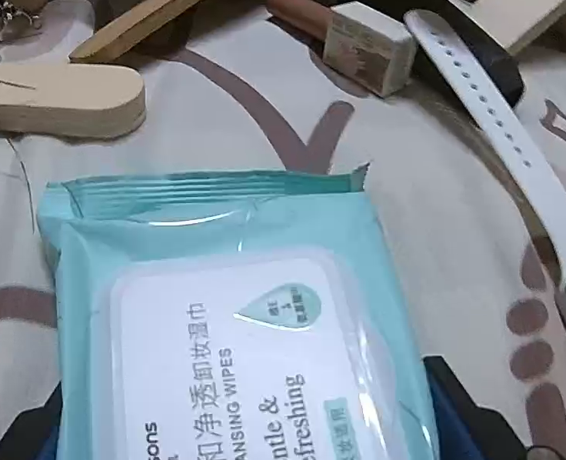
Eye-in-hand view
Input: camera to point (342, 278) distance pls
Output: ~107 millimeters.
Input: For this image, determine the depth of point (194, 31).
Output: ~228 millimeters.
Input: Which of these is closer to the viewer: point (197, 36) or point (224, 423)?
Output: Point (224, 423).
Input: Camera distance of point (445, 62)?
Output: ~184 millimeters.
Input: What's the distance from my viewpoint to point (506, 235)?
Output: ~155 millimeters.
